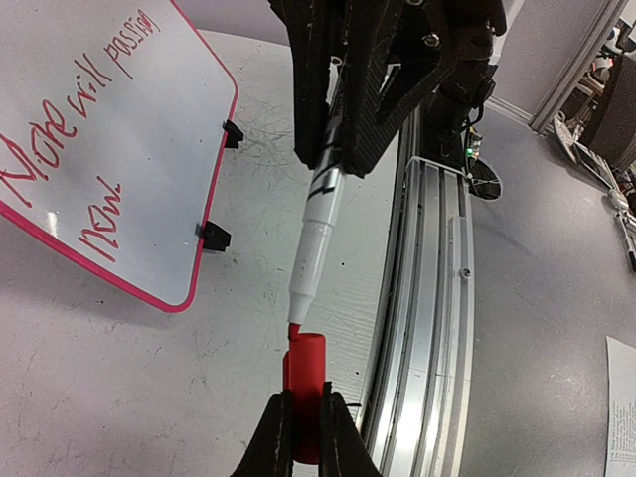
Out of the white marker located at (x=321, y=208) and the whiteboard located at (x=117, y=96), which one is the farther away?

whiteboard

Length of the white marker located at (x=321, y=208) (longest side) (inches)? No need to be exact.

2

